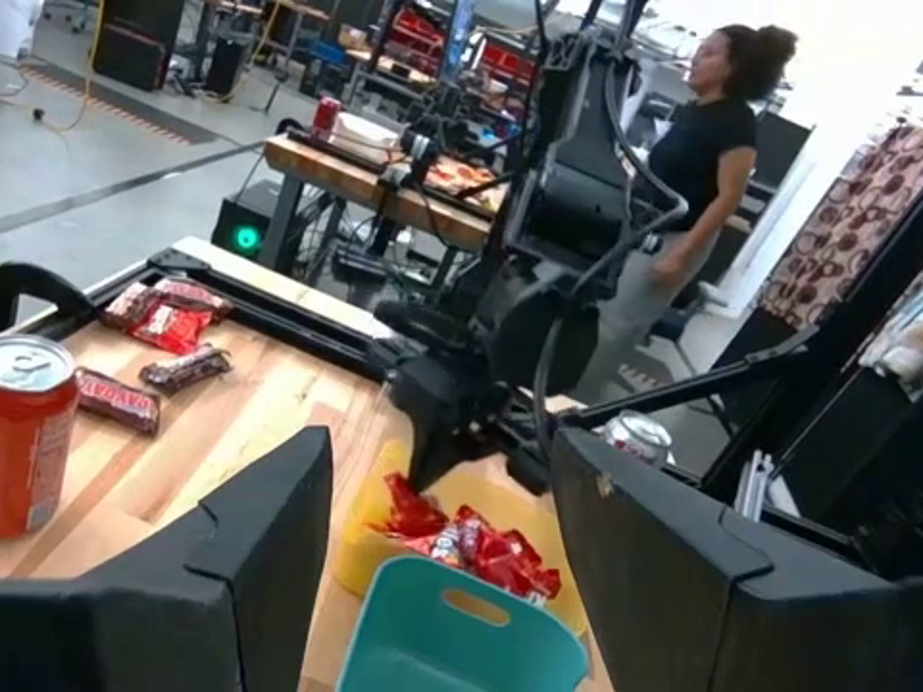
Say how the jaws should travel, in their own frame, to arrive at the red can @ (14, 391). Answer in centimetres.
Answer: Left: 22.3 centimeters, down: 8.4 centimeters and forward: 22.1 centimeters.
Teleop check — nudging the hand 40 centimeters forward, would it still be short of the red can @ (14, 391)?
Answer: No.
